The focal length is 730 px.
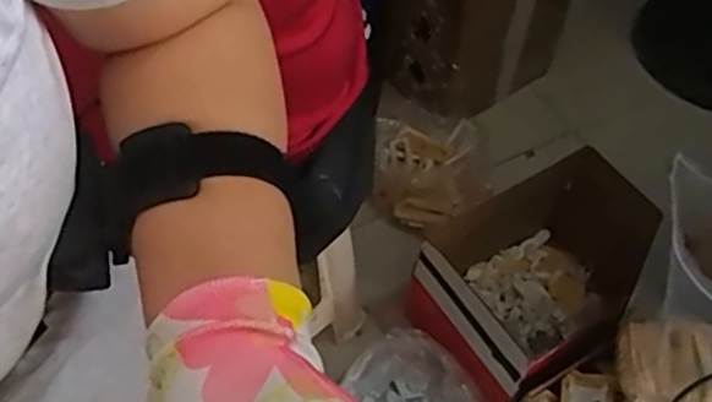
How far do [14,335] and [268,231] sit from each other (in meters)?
0.11

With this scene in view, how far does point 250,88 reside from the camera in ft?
1.09

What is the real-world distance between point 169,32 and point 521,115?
1.48 meters

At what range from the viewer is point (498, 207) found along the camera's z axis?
1.39 meters

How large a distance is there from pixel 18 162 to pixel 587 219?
1.20 m

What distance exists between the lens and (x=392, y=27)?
1524 millimetres

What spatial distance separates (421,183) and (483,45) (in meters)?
0.31

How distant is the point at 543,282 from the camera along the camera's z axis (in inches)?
51.79

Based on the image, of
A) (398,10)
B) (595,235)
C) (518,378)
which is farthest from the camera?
(398,10)

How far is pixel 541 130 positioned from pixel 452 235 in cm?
40.0

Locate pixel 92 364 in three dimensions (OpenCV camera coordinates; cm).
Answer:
(-13.6, 8.5, 38.0)

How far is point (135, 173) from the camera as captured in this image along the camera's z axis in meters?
0.31

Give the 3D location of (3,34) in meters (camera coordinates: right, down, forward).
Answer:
(-0.107, -0.050, 0.222)

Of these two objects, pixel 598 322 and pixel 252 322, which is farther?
pixel 598 322

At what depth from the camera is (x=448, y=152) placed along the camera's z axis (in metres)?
1.46

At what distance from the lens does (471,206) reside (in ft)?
4.58

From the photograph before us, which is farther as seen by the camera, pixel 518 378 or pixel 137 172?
pixel 518 378

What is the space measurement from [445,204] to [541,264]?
0.21 meters

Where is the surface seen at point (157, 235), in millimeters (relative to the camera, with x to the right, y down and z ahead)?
(-81, 14, 300)

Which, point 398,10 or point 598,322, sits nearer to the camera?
point 598,322

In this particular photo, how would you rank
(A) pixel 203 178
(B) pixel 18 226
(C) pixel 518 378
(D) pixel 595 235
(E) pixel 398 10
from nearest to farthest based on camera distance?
(B) pixel 18 226 < (A) pixel 203 178 < (C) pixel 518 378 < (D) pixel 595 235 < (E) pixel 398 10

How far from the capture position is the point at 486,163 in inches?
59.27

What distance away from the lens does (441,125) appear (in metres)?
1.48
